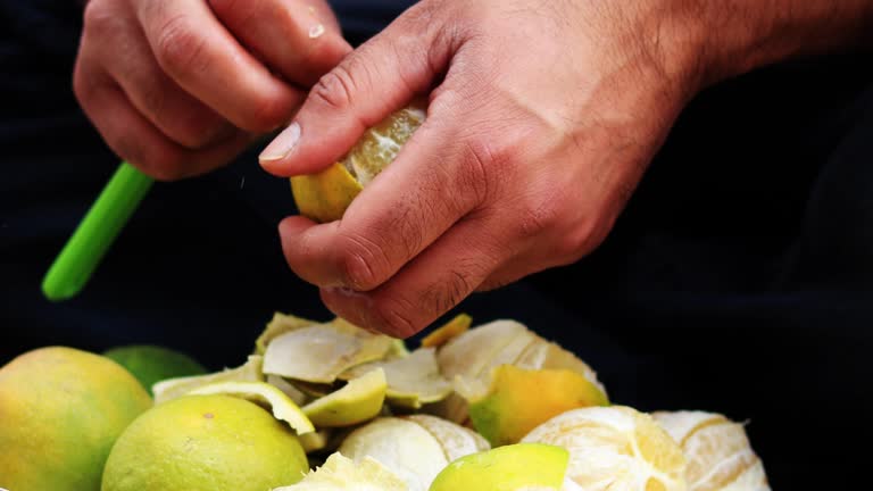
(1) For a two-finger grasp, how wide is the peeled citrus fruit at [495, 354]? I need it in meters.
Solution: My estimate is 0.053 m.
(2) Estimate the camera's range to the peeled citrus fruit at [495, 354]. I need it in meters.
Solution: 0.589 m.
